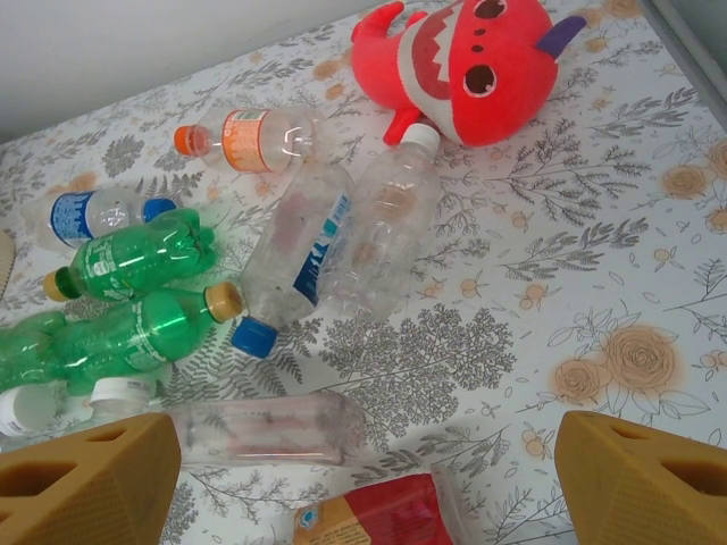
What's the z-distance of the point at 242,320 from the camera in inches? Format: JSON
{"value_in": 13.1}
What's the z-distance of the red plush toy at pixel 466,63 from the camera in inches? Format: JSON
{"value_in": 12.9}
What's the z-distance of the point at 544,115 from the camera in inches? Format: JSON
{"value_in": 15.3}
